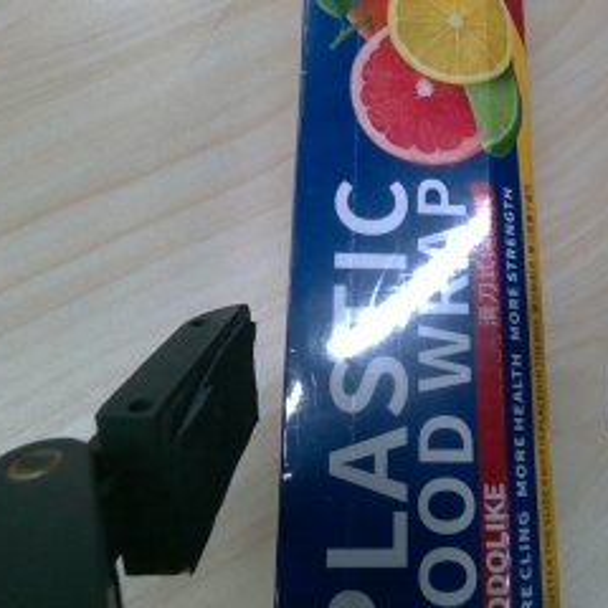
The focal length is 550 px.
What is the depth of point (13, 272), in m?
0.144
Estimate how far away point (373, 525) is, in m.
0.093
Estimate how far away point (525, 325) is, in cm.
10.4
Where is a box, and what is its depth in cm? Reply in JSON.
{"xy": [416, 515], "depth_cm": 9.4}
